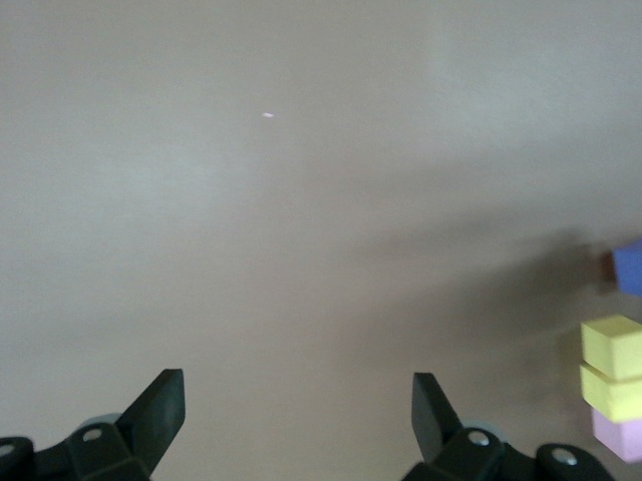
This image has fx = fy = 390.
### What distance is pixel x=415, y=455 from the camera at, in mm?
610 mm, roughly.

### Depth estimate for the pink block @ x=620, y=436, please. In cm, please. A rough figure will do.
Looks like 56 cm.

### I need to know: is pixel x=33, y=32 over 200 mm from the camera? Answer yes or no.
Yes

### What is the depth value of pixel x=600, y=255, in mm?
Close to 565 mm.

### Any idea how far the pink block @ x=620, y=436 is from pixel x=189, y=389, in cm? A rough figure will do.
About 63 cm.

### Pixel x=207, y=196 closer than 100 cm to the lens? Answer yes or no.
Yes

